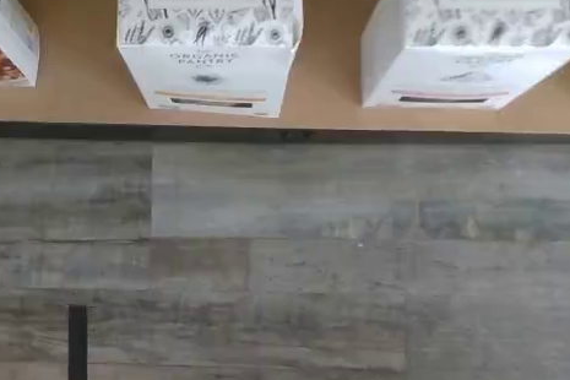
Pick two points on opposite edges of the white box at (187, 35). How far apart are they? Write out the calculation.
Real size ~ 12.1 cm
Edge pixels: (117, 32), (299, 40)
Size in the image = sqrt((299 - 117)**2 + (40 - 32)**2) = 182 px
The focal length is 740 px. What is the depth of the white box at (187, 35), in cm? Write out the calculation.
Depth = focal length * real size / size in the image = 740 * 12.1 / 182 = 49.2 cm
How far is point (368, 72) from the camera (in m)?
0.63
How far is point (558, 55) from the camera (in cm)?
50.2
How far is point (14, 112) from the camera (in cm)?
68.2
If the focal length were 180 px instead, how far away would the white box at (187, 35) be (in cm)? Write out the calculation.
Depth = focal length * real size / size in the image = 180 * 12.1 / 182 = 12.0 cm
